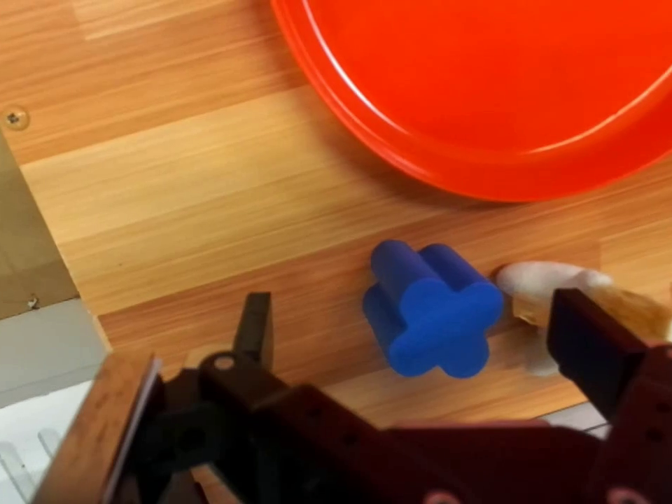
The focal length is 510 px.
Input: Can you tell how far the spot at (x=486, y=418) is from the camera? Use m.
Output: From the lens, the spot at (x=486, y=418) is about 0.231 m away.
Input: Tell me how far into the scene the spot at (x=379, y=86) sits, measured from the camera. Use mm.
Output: The spot at (x=379, y=86) appears at a camera distance of 175 mm.
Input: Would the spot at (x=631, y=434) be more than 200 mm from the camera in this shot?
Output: no
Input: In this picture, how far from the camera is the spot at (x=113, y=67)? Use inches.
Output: The distance between the lens and the spot at (x=113, y=67) is 6.4 in.
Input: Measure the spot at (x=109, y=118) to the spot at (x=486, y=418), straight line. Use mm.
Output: The distance separating the spot at (x=109, y=118) and the spot at (x=486, y=418) is roughly 196 mm.
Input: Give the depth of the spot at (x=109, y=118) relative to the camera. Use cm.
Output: From where the picture was taken, the spot at (x=109, y=118) is about 16.9 cm away.
